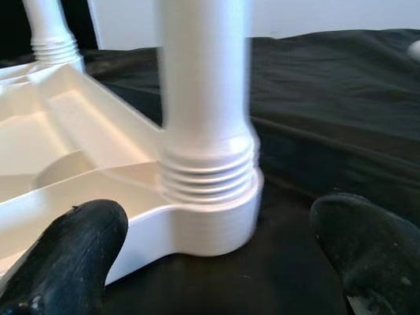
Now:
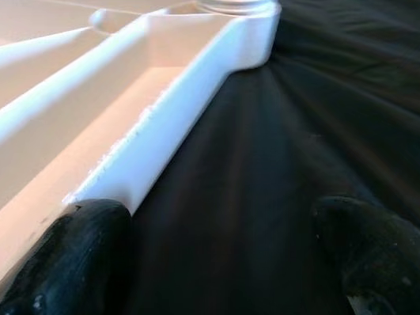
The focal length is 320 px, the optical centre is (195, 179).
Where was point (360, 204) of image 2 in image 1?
on the gripper
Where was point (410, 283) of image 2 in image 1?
on the gripper
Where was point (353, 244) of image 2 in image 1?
on the gripper
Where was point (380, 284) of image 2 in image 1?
on the gripper
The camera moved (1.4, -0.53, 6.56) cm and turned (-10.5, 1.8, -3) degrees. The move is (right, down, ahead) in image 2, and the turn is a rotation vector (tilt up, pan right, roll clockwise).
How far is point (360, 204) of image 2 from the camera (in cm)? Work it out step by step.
Match in image 1: it moves with the camera, so can't triangulate
Depth by eye ~ 8.1 cm
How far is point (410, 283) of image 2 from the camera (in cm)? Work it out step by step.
Match in image 1: it moves with the camera, so can't triangulate
Depth by eye ~ 6.1 cm
